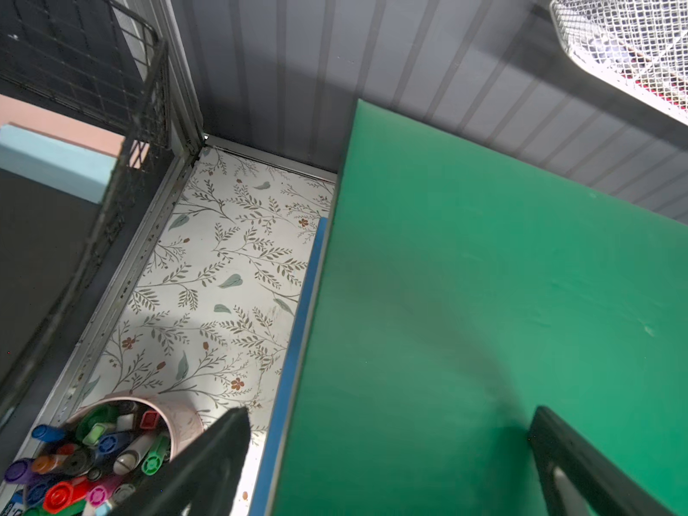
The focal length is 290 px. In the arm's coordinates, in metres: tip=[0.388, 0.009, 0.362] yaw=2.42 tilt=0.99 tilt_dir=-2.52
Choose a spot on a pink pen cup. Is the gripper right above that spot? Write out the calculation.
Pink pen cup: pixel (176, 418)
Going straight down, the gripper lands at: (386, 421)
Offset right in the image ~ -0.126 m
Offset up in the image ~ 0.004 m
Image right, in the arm's axes = (cos(yaw), sin(yaw)) = (cos(2.42), sin(2.42)) = (-0.751, 0.661)
Image up, in the arm's axes = (-sin(yaw), cos(yaw)) = (-0.661, -0.751)
Move = offset right * image right + offset up * image up = -0.126 * (-0.751, 0.661) + 0.004 * (-0.661, -0.751) = (0.092, -0.086) m
New position = tip + move = (0.388, 0.009) + (0.092, -0.086) = (0.480, -0.077) m
Length of the move = sqrt(0.092**2 + (-0.086)**2) = 0.126 m
Lined up (within 0.02 m)? 0.126 >= 0.02, so no
